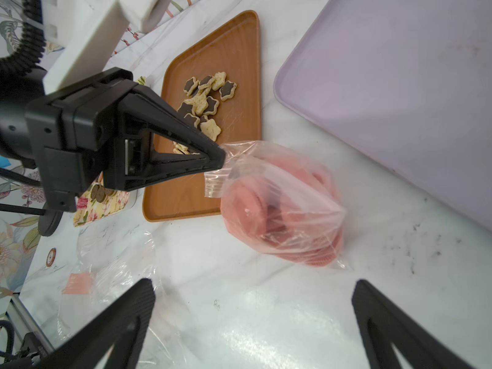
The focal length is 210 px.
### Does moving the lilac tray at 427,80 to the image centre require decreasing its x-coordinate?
yes

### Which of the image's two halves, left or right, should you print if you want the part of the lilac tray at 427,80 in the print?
right

